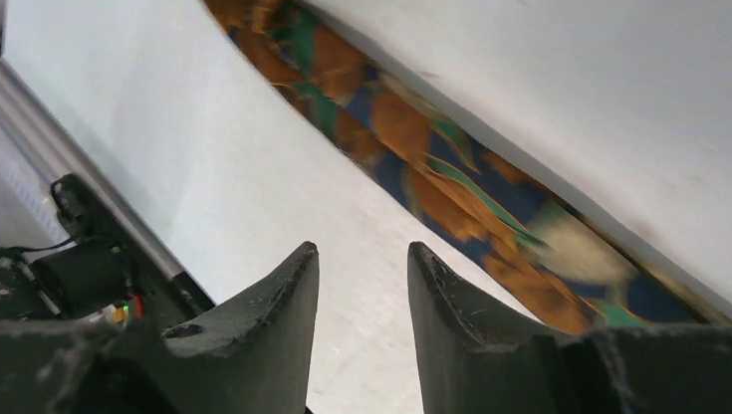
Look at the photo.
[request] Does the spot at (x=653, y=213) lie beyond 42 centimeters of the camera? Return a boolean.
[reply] false
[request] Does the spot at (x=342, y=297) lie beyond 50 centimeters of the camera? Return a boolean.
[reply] false
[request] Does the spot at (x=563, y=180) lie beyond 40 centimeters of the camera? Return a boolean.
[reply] false
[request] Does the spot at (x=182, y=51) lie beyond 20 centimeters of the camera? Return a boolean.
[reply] true
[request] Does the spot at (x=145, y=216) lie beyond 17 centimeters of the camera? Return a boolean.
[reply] true
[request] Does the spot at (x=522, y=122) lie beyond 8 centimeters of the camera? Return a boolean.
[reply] true
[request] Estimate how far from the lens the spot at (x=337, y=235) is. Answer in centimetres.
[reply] I'd estimate 27.3 centimeters.
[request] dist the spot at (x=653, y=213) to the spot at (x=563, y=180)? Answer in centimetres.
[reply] Looks like 3.9 centimeters.
